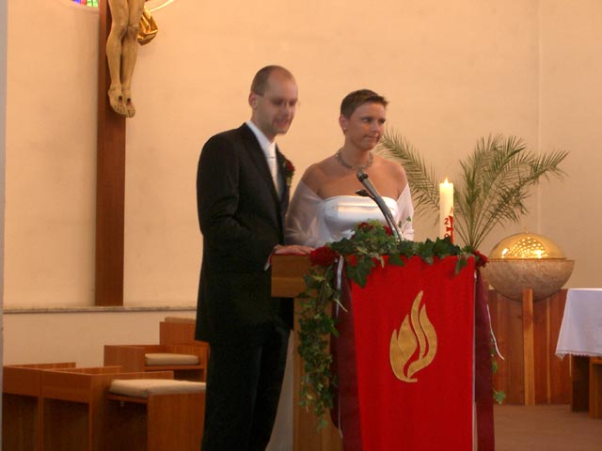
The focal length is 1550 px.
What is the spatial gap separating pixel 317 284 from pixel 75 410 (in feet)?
10.0

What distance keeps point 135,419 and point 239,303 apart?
2.19 m

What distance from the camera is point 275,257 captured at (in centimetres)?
505

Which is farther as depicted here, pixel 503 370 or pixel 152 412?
pixel 503 370

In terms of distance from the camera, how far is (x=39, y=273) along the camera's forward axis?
11343 millimetres

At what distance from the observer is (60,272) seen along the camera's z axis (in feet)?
37.7

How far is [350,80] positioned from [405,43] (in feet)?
2.69

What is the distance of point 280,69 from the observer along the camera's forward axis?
5.55m

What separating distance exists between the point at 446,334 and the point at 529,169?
9907 mm

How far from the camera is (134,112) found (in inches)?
456

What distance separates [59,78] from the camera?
453 inches

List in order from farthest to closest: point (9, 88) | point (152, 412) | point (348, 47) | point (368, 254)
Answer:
point (348, 47) > point (9, 88) > point (152, 412) > point (368, 254)

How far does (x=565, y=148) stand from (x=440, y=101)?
135 centimetres

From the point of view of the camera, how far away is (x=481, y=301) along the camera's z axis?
5.35 meters

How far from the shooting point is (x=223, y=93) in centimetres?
1270

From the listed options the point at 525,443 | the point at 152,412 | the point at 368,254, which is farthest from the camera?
the point at 525,443

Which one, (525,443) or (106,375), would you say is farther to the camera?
(525,443)

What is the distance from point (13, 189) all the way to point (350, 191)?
5.59 m

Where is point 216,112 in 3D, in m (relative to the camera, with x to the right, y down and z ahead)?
(-0.68, -0.92, 12.63)

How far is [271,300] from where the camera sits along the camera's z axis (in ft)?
18.0

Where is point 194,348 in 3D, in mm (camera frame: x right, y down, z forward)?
(-671, 771, 9762)

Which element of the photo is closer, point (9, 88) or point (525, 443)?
point (525, 443)

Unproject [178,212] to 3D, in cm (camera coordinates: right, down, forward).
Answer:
(-98, -10, 1235)
